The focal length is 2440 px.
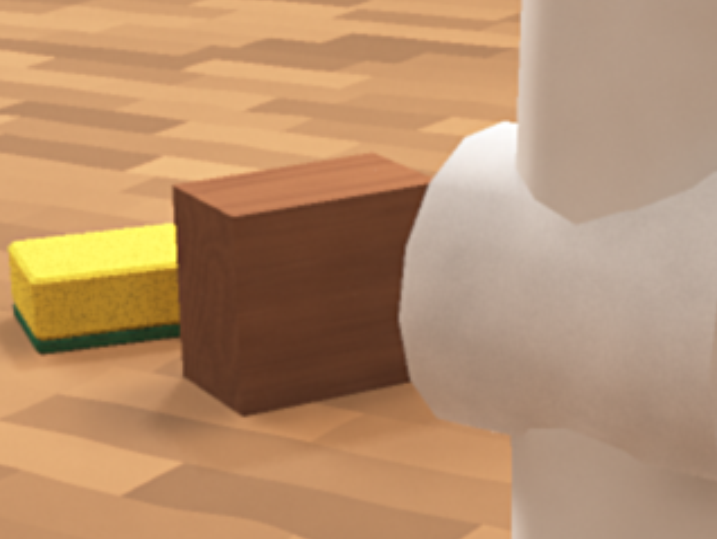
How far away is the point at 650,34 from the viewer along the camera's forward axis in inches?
23.03

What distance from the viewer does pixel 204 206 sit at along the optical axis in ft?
3.022

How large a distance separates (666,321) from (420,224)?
0.076 m

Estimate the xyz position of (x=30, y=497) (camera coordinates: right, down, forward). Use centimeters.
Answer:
(-11.5, 8.0, 85.0)

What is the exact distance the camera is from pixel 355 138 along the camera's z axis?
1.339 meters

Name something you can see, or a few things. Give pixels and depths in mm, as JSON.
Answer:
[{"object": "sponge", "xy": [95, 289], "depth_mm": 998}, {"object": "block", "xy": [294, 280], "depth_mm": 917}]

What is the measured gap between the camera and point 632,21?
23.04 inches

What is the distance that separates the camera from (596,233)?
59.6 cm

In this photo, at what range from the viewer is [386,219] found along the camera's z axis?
3.051 feet

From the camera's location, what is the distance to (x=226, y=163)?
1.296m

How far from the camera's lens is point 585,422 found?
607mm

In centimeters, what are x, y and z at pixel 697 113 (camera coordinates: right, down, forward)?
(8.2, -3.7, 59.0)
